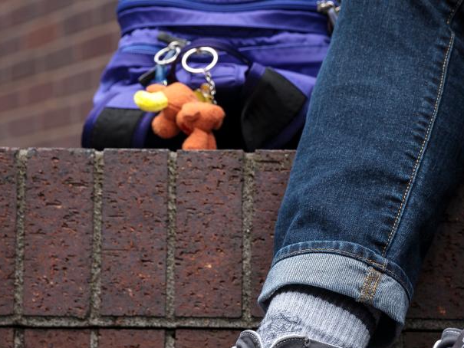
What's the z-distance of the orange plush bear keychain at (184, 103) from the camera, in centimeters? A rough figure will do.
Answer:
It's 130 cm away.
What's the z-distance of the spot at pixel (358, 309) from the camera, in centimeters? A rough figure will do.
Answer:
It's 110 cm away.
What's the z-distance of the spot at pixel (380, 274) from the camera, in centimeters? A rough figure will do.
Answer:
It's 109 cm away.
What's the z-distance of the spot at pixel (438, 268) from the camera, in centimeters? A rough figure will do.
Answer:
It's 127 cm away.
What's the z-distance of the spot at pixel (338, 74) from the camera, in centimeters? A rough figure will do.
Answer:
It's 115 cm away.
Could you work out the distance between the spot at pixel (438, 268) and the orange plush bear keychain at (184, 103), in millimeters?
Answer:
It's about 295 mm.
